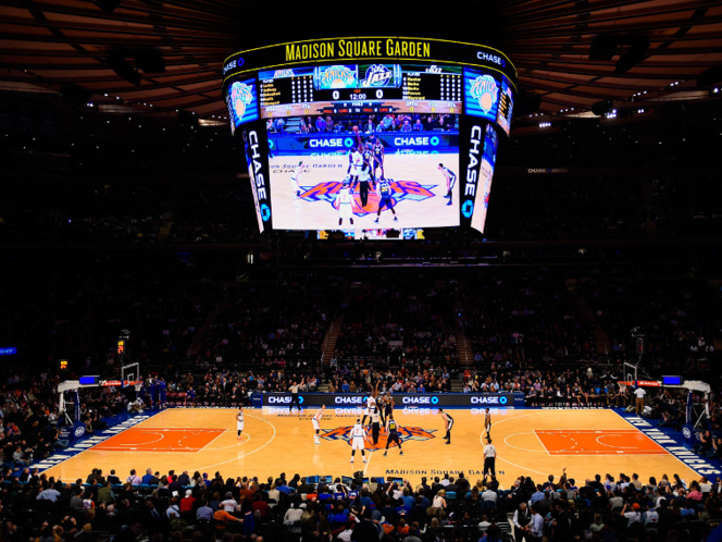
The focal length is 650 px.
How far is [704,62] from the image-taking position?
1967cm

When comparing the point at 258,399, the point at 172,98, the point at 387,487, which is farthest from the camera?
the point at 258,399

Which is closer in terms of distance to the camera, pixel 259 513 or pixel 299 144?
pixel 259 513

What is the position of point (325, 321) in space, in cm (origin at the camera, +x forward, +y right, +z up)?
(4551, -246, -352)

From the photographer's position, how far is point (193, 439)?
27766 millimetres

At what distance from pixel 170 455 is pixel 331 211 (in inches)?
501

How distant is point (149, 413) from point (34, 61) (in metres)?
19.4

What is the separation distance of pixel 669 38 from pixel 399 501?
13290mm

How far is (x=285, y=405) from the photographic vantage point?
34.4 meters

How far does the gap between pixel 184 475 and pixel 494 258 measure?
110 ft

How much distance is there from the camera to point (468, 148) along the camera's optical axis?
59.9ft

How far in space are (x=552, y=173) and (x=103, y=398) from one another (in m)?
33.4

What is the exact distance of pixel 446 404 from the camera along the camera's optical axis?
34.5 meters

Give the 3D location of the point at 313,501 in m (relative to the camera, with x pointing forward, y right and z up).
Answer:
(14.40, -1.04, -5.07)

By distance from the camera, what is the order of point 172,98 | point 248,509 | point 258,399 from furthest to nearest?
point 258,399 → point 172,98 → point 248,509

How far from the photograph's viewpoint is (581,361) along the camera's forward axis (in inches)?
1524

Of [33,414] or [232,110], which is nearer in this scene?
[232,110]

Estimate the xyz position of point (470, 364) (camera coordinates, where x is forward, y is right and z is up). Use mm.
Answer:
(40557, 6803, -5786)

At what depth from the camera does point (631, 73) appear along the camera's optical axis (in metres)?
20.9

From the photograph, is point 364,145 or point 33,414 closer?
point 364,145

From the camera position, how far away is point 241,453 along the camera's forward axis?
25.2 m

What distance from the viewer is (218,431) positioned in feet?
95.9

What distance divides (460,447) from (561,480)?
924 centimetres
